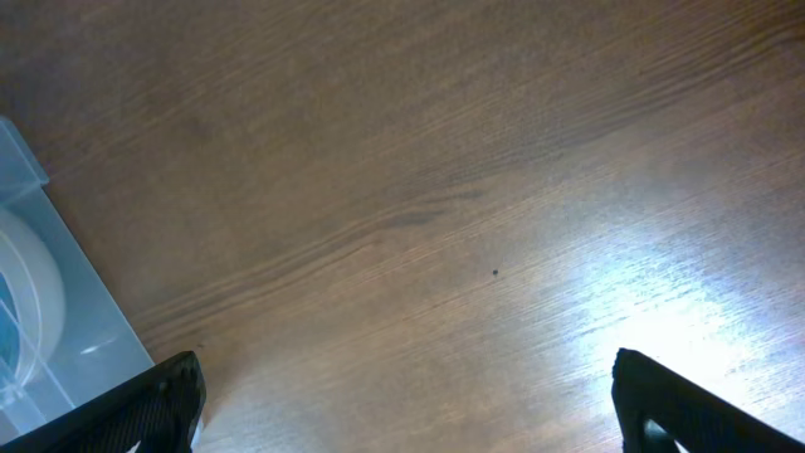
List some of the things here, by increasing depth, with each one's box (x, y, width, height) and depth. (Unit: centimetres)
white tape roll: [0, 209, 65, 177], 32.7 cm
clear plastic container: [0, 117, 153, 327], 38.8 cm

